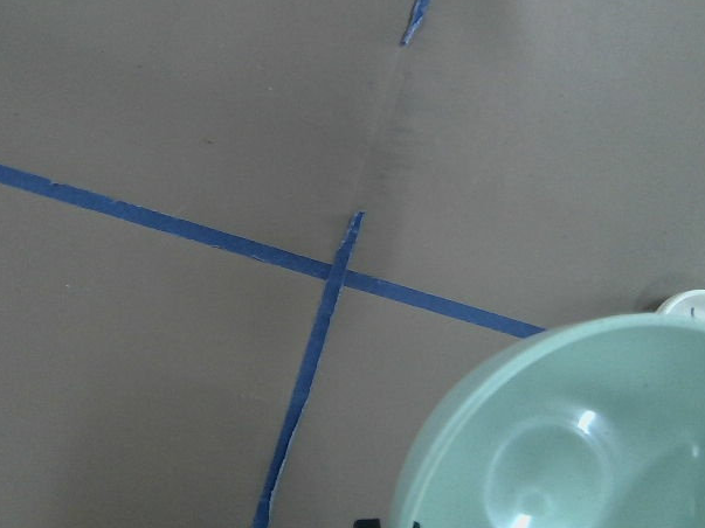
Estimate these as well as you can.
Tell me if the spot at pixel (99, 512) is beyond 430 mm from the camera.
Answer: No
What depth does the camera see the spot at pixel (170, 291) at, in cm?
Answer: 31.0 cm
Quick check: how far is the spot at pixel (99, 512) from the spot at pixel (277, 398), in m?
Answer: 0.115 m
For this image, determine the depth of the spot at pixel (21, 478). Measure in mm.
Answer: 296 mm
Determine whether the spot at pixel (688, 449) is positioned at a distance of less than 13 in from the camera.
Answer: Yes
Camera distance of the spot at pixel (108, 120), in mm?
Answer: 306 mm
